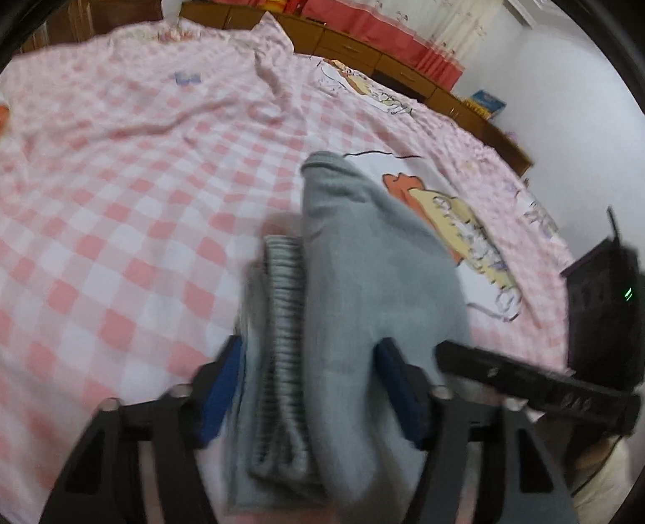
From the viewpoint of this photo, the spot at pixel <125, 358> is 80 millimetres away.
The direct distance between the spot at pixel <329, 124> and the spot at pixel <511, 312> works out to 364 millimetres.
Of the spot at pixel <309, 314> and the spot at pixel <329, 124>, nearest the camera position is the spot at pixel <309, 314>.
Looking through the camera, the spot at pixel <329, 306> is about 102 millimetres away.
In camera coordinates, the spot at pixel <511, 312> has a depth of 260 millimetres.
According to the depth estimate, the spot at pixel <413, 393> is 73 millimetres from the camera.
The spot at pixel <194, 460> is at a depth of 44 millimetres.
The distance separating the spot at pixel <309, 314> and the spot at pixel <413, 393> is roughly 51 millimetres.
